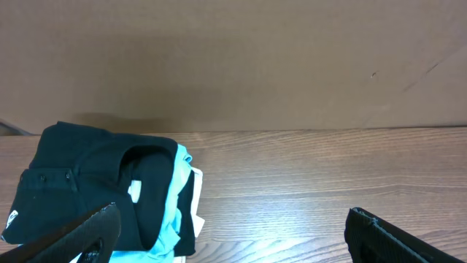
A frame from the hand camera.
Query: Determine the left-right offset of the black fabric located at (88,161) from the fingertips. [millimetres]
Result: left by 205
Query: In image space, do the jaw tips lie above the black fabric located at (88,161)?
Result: no
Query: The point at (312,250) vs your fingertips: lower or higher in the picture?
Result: lower
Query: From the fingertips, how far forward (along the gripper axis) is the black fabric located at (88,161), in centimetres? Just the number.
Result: 20.8
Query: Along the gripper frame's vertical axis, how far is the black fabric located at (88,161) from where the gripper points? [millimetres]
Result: down by 110
